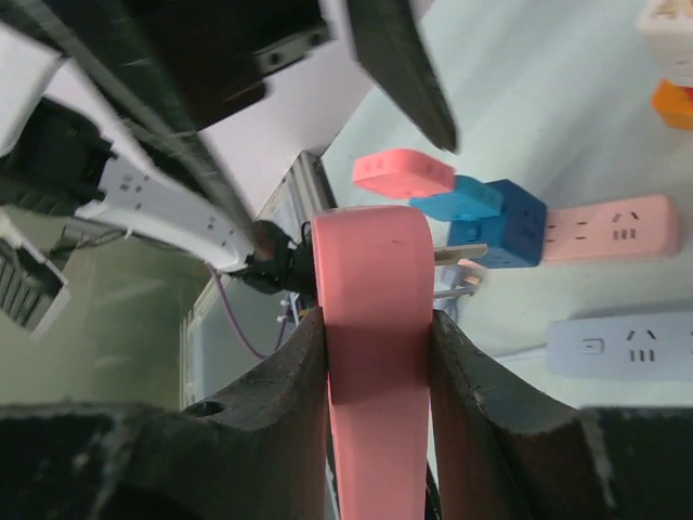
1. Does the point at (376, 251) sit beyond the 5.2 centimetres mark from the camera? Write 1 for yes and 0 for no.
1
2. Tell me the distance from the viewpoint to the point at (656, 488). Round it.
Approximately 3 centimetres
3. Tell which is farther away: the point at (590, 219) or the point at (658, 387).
The point at (590, 219)
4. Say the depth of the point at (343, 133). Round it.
Approximately 81 centimetres
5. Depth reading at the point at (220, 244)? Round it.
Approximately 58 centimetres
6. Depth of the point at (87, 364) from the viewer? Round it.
Approximately 229 centimetres
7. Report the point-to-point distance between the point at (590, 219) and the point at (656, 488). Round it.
Approximately 38 centimetres
